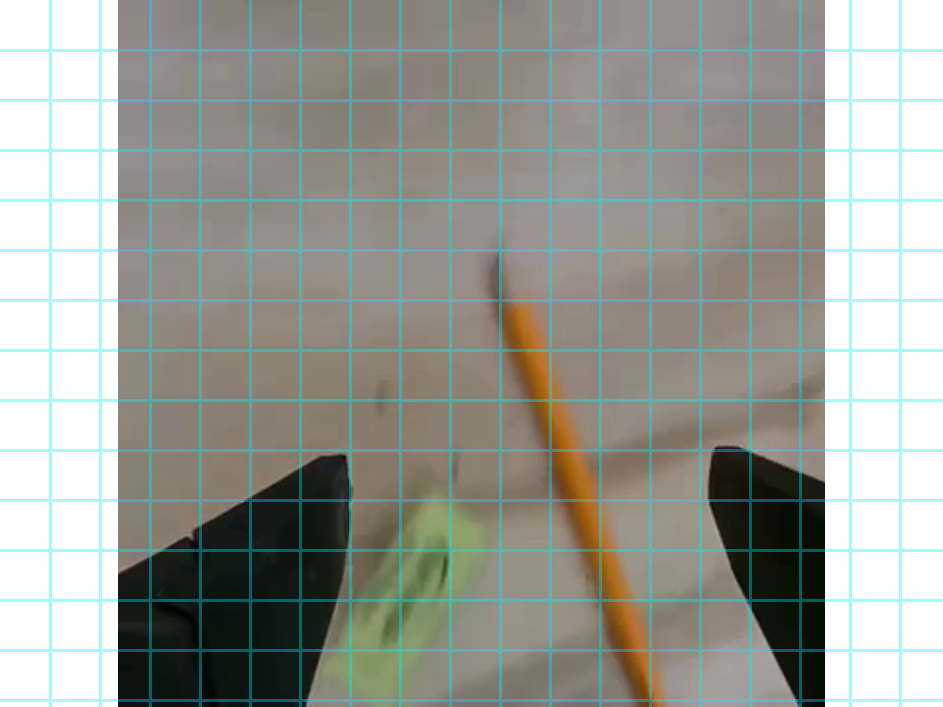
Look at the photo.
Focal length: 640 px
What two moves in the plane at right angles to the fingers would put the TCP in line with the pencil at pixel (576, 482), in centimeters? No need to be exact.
Right: 2 cm, down: 4 cm.

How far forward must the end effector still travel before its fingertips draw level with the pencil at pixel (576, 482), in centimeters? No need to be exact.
~6 cm.

